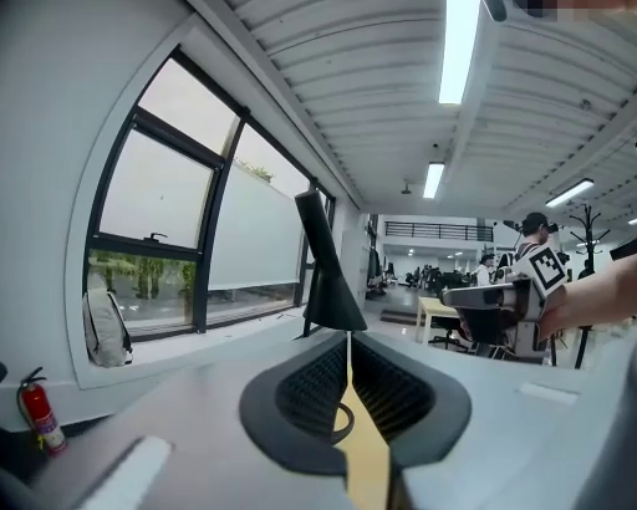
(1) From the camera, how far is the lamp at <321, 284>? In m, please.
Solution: Approximately 0.331 m.
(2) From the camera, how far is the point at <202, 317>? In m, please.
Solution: Approximately 1.515 m.
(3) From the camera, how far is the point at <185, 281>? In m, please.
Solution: Approximately 1.444 m.
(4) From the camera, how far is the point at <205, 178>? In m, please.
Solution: Approximately 1.457 m.
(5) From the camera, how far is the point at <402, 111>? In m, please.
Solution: Approximately 1.626 m.
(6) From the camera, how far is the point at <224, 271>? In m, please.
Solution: Approximately 1.807 m.
